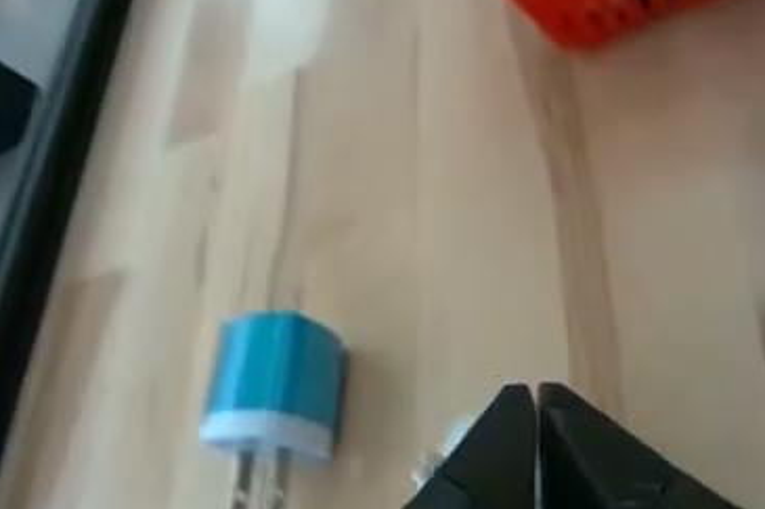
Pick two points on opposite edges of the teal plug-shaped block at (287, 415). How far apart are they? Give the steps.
True size ≈ 3.3 cm
Edges: (206, 406), (335, 421)
Apparent size = √((335 - 206)² + (421 - 406)²) = 130 px
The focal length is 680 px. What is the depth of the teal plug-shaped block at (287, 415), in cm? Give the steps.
Distance = focal length × true size / apparent size = 680 × 3.3 / 130 = 17.3 cm
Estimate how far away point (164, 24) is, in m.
0.338
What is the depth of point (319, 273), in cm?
21.8
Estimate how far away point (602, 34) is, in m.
0.196
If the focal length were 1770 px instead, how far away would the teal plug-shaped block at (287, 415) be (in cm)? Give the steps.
Distance = focal length × true size / apparent size = 1770 × 3.3 / 130 = 44.9 cm
